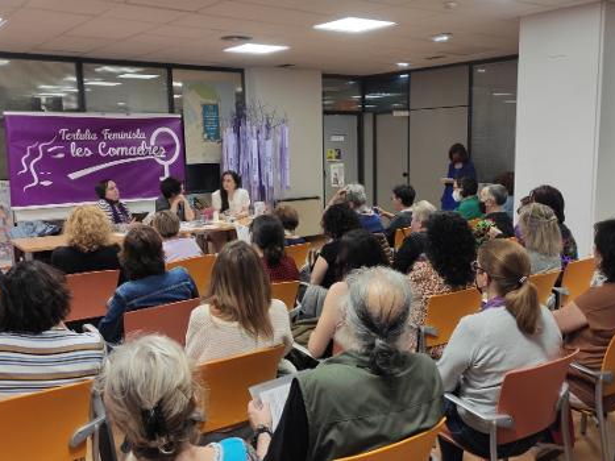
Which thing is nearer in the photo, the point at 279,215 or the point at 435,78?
the point at 279,215

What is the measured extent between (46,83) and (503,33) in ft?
19.0

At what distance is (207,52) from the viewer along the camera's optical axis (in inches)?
293

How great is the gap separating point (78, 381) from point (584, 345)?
6.87 ft

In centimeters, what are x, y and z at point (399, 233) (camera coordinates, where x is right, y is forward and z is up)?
(84, 518, -3)

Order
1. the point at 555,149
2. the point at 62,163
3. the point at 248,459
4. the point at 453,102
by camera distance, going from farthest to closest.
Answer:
the point at 453,102 > the point at 62,163 > the point at 555,149 > the point at 248,459

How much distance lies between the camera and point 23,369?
81.9 inches

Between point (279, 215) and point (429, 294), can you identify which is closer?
point (429, 294)

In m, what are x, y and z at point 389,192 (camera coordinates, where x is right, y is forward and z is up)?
(1.53, 10.59, 0.70)

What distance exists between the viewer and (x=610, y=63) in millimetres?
5092

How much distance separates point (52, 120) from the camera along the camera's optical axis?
7462 millimetres

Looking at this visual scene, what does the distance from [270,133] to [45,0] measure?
432cm

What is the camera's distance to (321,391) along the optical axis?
1425 millimetres

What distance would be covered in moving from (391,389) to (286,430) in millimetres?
298

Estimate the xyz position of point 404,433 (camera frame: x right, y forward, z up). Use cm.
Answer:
(26, 151, -54)

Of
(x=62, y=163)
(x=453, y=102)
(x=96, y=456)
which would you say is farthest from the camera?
(x=453, y=102)

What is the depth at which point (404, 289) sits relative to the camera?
5.21 ft

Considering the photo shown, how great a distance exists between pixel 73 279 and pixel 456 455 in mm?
2619

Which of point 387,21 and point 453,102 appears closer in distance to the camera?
point 387,21

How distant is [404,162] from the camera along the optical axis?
33.3 feet

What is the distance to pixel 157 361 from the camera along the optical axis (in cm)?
125

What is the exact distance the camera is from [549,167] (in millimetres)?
5523

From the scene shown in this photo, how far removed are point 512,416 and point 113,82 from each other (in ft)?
24.8
